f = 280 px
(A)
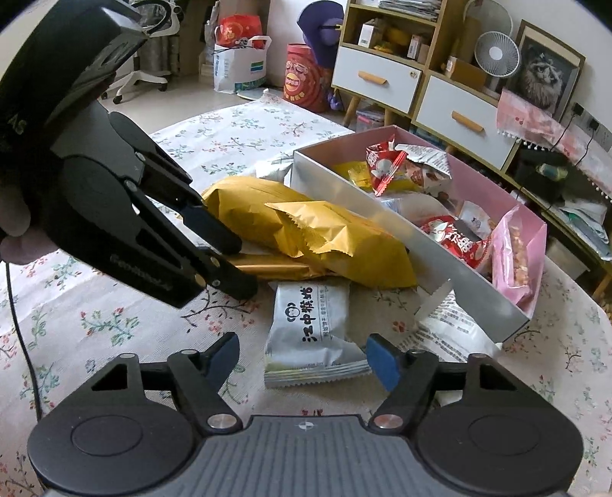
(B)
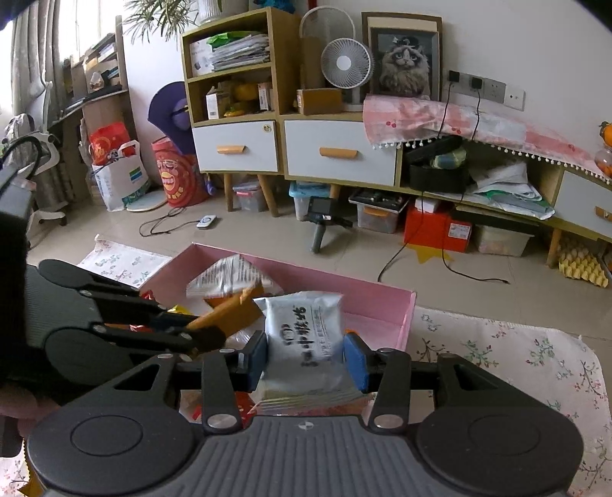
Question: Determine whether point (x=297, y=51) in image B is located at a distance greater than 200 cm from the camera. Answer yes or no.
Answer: no

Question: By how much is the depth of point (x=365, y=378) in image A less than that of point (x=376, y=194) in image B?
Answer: 73.9 cm

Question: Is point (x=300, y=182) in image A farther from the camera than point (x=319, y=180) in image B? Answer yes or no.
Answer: no

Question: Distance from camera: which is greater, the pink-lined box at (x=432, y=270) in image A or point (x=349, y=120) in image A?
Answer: point (x=349, y=120) in image A

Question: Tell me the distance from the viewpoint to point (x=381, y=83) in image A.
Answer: roughly 85.6 cm

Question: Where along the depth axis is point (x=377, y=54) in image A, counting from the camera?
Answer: roughly 81.1 cm

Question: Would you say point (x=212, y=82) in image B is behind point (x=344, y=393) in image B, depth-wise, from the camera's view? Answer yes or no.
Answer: yes

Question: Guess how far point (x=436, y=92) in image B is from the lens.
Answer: roughly 78.9 cm

